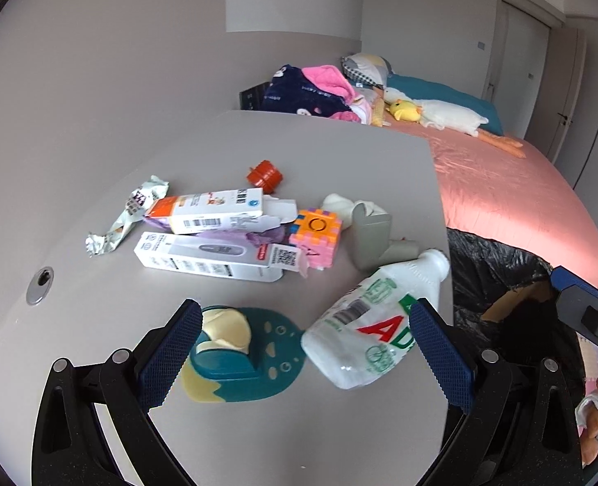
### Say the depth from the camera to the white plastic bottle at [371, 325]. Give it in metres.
The white plastic bottle at [371, 325] is at a depth of 0.161 meters.

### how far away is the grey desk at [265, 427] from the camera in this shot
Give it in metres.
From the viewpoint of this photo, the grey desk at [265, 427] is 0.138 meters away.

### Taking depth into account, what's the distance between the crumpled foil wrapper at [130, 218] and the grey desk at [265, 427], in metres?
The distance of the crumpled foil wrapper at [130, 218] from the grey desk at [265, 427] is about 0.258 meters.

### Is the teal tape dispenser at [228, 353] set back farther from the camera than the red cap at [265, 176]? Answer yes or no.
no

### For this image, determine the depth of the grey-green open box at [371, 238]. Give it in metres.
The z-distance from the camera to the grey-green open box at [371, 238] is 0.203 meters.

